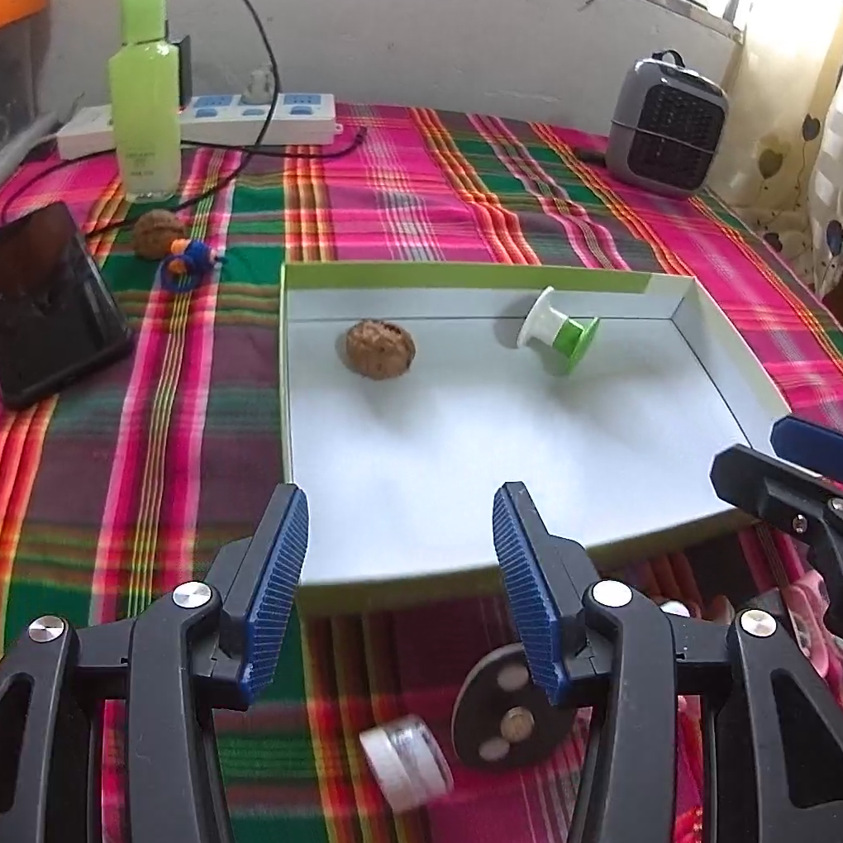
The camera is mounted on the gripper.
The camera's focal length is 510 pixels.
Along the camera's viewing axis, the pale green plastic bottle at (144, 68) is 0.249 m out.
Comparing how far the small grey fan heater at (668, 123) and the black smartphone at (52, 321) are from the camera, the nearer is the black smartphone.
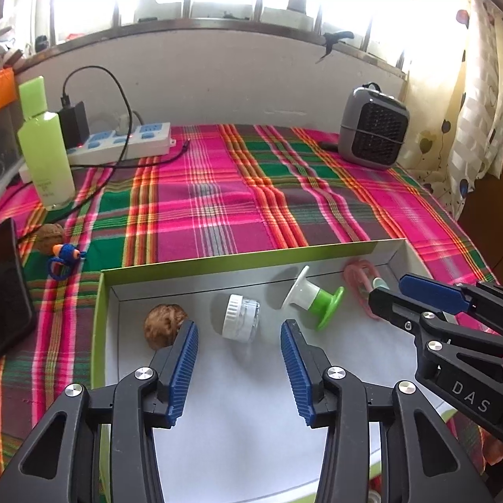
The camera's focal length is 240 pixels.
Along the camera's viewing axis, the grey heater at (373, 126) is 0.289 m out.
